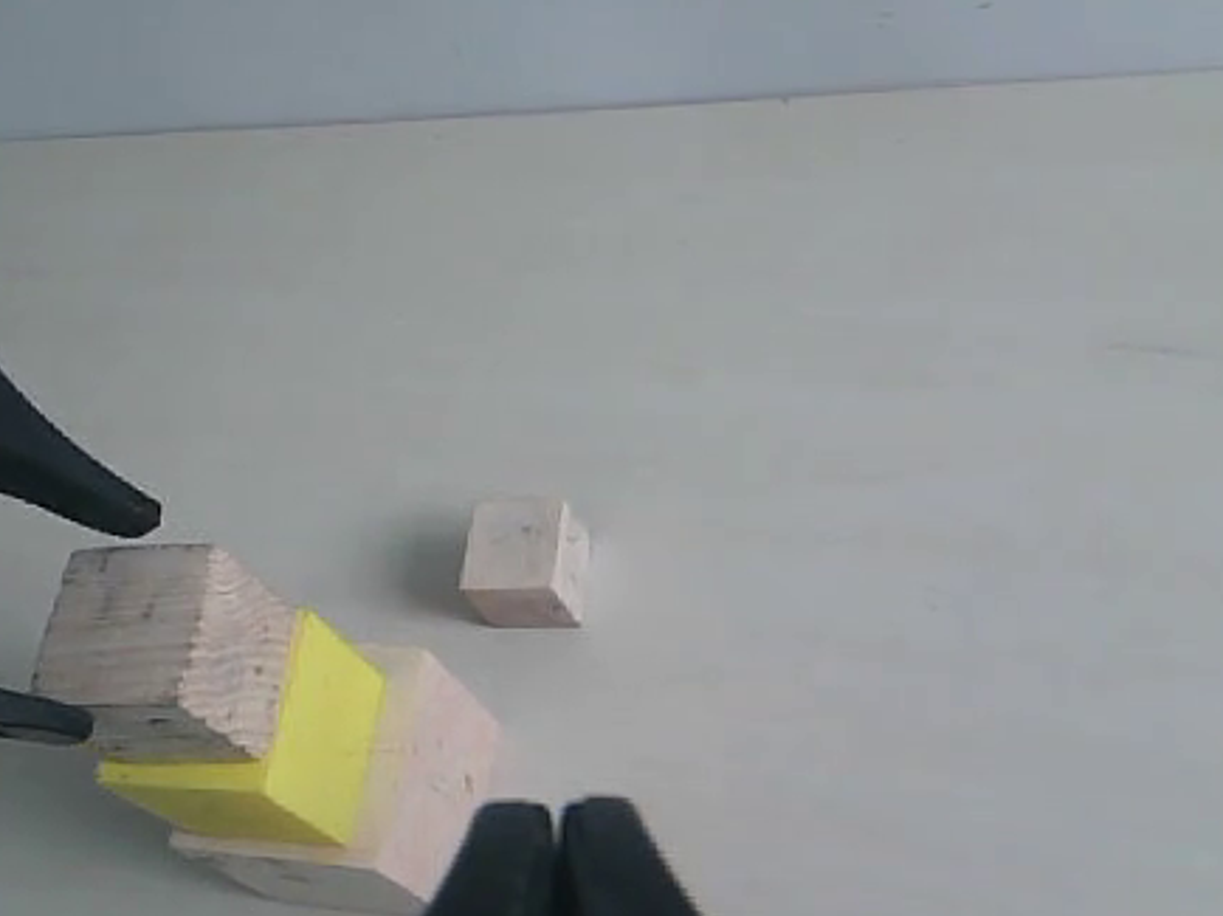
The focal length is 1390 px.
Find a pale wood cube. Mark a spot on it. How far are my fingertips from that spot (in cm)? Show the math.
Where the fingertips would meet: pixel (557, 909), depth: about 12.0 cm
Pale wood cube: pixel (164, 641), depth: about 38.7 cm
Ahead = object depth - fingertip depth = 38.7 - 12.0 = 26.7 cm
Right of the fingertips: about -10.6 cm
Down from the fingertips: about 0.0 cm
Distance = sqrt(ahead^2 + right^2 + down^2) = sqrt(26.7^2 + (-10.6)^2 + 0.0^2) = 28.7 cm
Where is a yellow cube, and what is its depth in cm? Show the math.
Pixel: (297, 796)
Edges: (188, 830), (381, 683)
Size in pixels = sqrt((381 - 188)^2 + (830 - 683)^2) = 243 px
Real size: about 7.8 cm
Distance = focal length * real size / size in pixels = 1390 * 7.8 / 243 = 44.6 cm
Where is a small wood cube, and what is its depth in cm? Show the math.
Pixel: (528, 542)
Edges: (525, 500), (525, 627)
Size in pixels = 627 - 500 = 127 px
Real size: about 5.2 cm
Distance = focal length * real size / size in pixels = 1390 * 5.2 / 127 = 56.9 cm
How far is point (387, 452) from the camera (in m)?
0.640
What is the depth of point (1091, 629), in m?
0.494
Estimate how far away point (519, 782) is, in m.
0.538
